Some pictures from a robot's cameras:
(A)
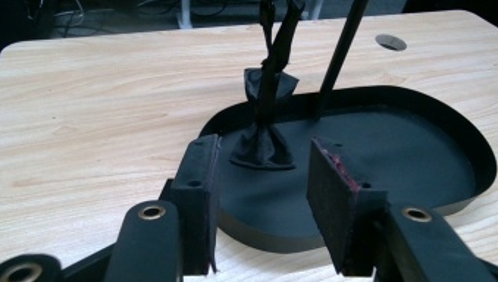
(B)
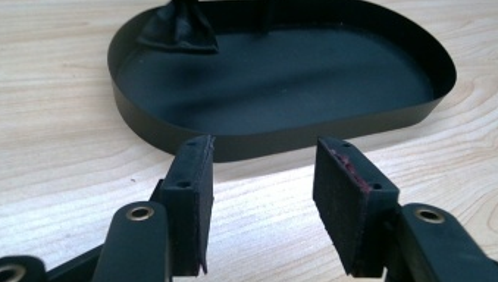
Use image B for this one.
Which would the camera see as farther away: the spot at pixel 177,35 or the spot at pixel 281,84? spot at pixel 281,84
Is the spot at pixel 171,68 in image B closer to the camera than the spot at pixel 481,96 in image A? Yep.
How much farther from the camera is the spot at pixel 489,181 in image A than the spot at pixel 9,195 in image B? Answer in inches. 5.1
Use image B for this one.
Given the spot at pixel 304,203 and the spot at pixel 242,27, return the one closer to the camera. spot at pixel 304,203
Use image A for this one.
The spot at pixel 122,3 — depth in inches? 55.6
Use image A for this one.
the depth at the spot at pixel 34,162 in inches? 11.0
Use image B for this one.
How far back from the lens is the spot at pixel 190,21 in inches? 7.6
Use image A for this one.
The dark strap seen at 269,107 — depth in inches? 9.6
